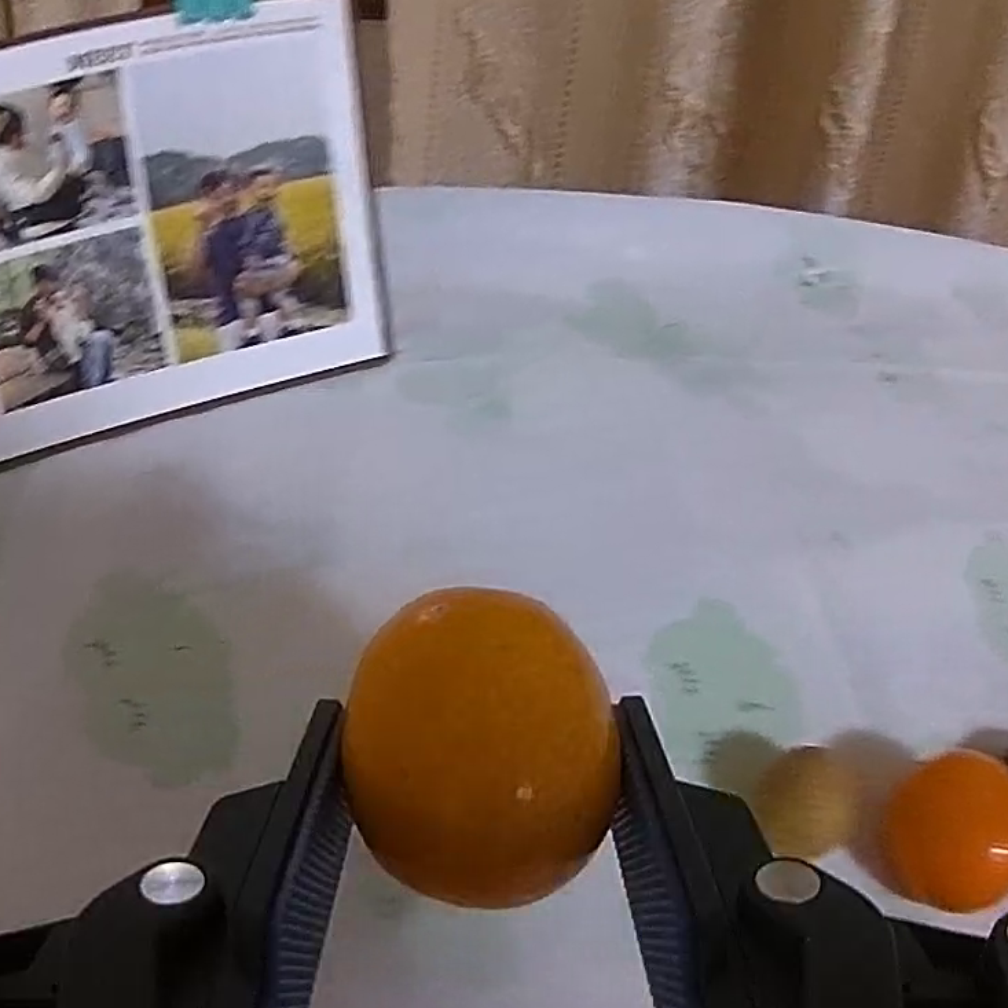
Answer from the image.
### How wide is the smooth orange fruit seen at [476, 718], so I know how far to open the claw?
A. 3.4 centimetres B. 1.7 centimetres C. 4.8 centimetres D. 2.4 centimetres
A.

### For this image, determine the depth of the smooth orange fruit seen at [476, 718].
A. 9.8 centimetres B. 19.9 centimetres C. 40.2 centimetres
A.

